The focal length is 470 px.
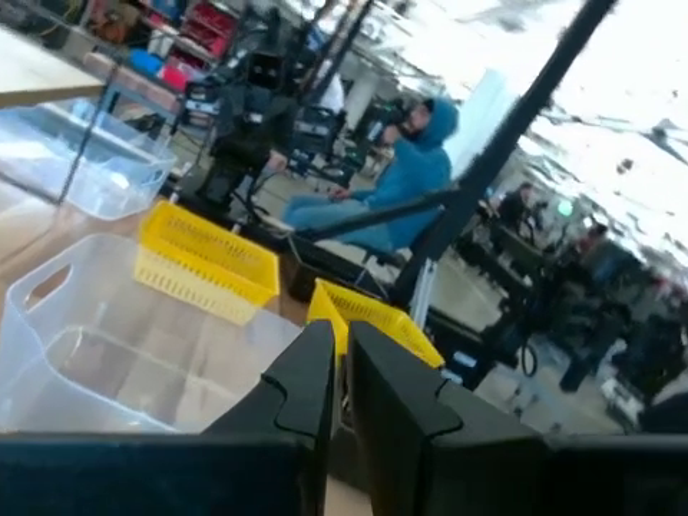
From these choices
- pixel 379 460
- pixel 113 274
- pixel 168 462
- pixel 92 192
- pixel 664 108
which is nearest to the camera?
pixel 168 462

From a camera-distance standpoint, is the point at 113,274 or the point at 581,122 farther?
the point at 581,122

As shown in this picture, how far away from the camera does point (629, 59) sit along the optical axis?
2935 mm

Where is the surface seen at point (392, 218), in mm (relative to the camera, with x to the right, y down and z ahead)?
(78, -65, 780)

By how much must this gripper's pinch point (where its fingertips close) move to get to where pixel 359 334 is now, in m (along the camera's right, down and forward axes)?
(0.002, -0.004, -0.015)

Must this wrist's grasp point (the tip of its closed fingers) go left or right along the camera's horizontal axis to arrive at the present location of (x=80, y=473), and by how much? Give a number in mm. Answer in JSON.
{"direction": "left", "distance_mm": 20}

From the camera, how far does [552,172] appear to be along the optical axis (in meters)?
3.159

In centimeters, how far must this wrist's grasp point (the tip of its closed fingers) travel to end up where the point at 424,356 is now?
49.8

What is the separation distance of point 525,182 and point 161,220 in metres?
2.864

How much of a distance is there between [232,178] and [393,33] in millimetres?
2746

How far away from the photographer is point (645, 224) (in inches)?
120.42

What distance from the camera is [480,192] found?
0.769 m

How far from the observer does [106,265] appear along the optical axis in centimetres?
42.6

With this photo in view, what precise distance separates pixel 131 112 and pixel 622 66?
9.478 ft

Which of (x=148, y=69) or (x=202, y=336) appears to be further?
(x=148, y=69)

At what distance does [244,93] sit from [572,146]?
306.7 centimetres

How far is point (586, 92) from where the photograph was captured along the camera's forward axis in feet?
9.935

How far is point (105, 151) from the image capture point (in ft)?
1.771

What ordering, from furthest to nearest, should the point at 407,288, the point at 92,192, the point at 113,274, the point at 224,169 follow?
the point at 407,288, the point at 224,169, the point at 92,192, the point at 113,274

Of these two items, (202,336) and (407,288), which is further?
(407,288)

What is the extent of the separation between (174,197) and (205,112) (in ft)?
0.659

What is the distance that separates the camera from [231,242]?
1.836 ft

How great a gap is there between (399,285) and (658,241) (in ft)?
9.408

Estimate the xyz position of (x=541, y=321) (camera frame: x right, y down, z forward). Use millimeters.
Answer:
(379, 124, 927)

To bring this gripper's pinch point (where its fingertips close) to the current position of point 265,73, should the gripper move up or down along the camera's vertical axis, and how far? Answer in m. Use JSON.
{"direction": "up", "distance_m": 0.230}

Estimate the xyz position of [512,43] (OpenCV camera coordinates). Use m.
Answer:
(1.021, -1.308, 2.919)

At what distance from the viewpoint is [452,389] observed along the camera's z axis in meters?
0.072
